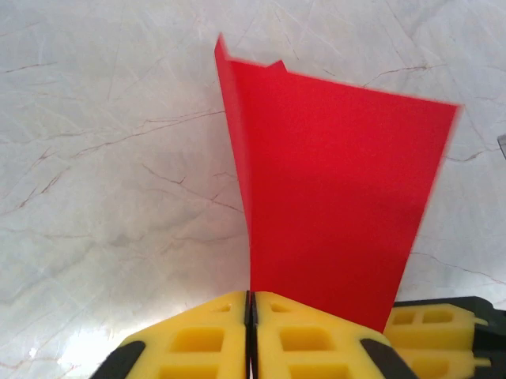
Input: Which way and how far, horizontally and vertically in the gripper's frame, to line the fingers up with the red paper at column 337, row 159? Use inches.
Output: right: 1.4, up: 1.1
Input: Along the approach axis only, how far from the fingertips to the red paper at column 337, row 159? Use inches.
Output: 2.0
